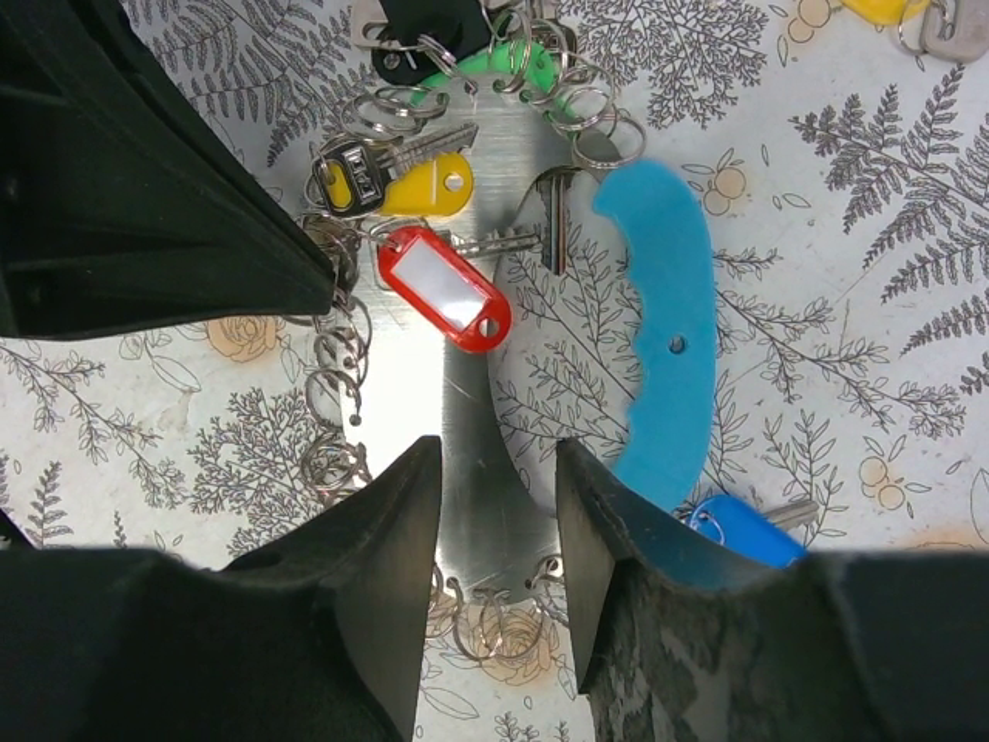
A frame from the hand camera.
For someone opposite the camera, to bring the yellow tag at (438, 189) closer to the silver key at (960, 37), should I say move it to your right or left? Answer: left
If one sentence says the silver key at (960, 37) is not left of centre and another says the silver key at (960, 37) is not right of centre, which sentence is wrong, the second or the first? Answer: the second
